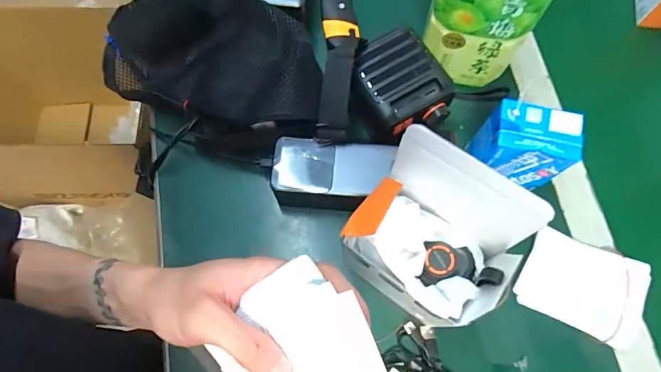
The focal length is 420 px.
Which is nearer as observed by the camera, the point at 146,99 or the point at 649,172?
the point at 146,99

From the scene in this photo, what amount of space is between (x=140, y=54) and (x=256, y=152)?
16.9cm

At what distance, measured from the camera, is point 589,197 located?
42.9 centimetres

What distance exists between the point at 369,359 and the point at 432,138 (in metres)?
0.125

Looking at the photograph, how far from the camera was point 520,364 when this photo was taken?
37.6 cm

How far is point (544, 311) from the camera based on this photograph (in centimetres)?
38.6

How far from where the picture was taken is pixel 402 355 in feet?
1.242

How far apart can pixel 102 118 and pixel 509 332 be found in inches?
49.07

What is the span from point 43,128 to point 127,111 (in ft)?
0.832

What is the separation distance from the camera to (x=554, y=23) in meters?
0.620

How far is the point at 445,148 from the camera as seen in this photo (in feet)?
0.794

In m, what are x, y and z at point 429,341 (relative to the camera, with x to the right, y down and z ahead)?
(0.091, 0.143, 0.385)

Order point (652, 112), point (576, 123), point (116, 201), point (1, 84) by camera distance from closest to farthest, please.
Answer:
point (576, 123) < point (652, 112) < point (116, 201) < point (1, 84)

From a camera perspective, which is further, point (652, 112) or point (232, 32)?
point (652, 112)

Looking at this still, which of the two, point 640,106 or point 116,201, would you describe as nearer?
point 640,106

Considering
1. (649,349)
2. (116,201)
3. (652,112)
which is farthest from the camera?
(116,201)

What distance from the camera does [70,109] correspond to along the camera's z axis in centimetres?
119.1

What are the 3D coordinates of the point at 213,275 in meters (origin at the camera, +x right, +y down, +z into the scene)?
(-0.069, 0.053, 0.247)

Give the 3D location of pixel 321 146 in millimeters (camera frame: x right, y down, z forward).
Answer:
(-8, -37, 392)

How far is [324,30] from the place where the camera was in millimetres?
464

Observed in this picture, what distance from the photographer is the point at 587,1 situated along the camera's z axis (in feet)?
1.896

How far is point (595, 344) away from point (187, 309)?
0.354 m

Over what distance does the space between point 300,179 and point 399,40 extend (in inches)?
6.70
